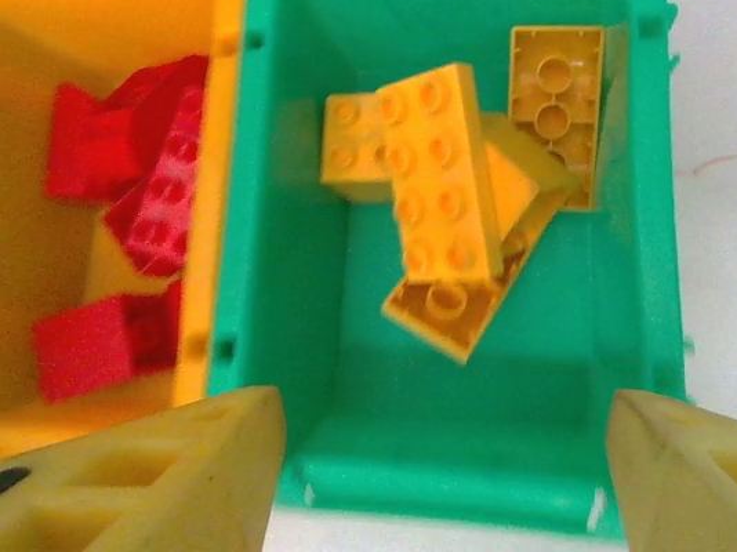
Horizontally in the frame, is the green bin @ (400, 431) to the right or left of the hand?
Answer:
left
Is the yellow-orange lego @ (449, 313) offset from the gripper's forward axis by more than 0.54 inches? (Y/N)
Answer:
Y
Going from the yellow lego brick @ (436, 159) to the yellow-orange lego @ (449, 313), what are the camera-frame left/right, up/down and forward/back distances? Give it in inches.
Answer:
0.2 right, 1.9 down, 0.4 forward
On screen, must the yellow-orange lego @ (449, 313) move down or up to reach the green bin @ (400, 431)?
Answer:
down
